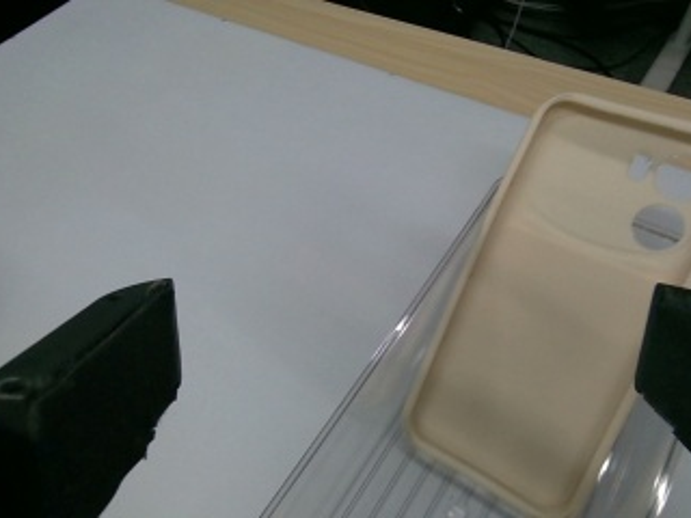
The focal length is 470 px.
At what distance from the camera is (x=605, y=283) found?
0.190m

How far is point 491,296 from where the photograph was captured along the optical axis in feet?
0.679

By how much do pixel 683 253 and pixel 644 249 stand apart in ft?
0.044

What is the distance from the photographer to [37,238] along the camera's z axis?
34.2 cm

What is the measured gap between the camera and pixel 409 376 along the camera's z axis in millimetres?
239

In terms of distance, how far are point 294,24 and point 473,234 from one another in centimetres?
27.9

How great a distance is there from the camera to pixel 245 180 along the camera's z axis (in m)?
0.333

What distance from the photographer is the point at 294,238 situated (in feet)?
0.981

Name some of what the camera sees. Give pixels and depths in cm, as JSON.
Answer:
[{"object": "case", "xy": [573, 314], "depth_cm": 19.5}, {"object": "tray", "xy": [378, 430], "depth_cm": 22.8}]

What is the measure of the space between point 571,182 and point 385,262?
0.114m

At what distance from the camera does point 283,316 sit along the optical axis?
0.271 m

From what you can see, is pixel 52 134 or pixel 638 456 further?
pixel 52 134

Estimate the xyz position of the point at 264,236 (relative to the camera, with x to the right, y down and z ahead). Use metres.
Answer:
(-0.052, -0.015, 0.304)

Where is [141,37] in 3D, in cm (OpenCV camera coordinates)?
(-19.8, -21.6, 46.0)

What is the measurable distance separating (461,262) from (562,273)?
3.00 inches

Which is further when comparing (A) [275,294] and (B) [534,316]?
(A) [275,294]

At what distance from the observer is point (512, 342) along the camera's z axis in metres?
0.204
